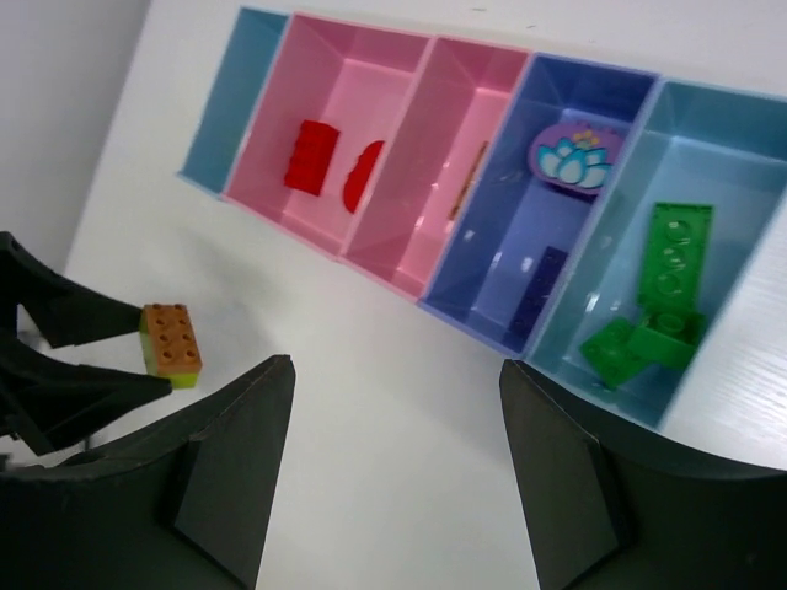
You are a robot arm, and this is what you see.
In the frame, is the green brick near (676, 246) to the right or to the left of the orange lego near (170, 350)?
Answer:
right
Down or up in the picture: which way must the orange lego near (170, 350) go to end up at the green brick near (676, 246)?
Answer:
up
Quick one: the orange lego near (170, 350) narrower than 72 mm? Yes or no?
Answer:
yes
